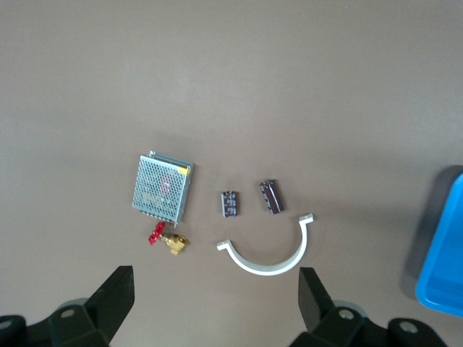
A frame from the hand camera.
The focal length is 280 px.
How much do the fingers need to go left or right to get in line with the white curved bracket seen at [264, 270]? [millimetres] Reply in plain English. The left-right offset of the white curved bracket seen at [264, 270] with respect to the end effector is 71 mm to the right.
Tell the distance of the fingers tips to the perforated metal power supply seen at [164, 175]. [millimetres] Reply in plain English. Measured at the fingertips, my distance to the perforated metal power supply seen at [164, 175] is 405 mm.
How far in front of the tool tip does the white curved bracket seen at [264, 270] sit along the approach axis, ignoring sideways offset? [millimetres] Reply in plain English. Ignoring sideways offset, the white curved bracket seen at [264, 270] is ahead of the fingertips along the gripper's pointing direction by 386 mm.
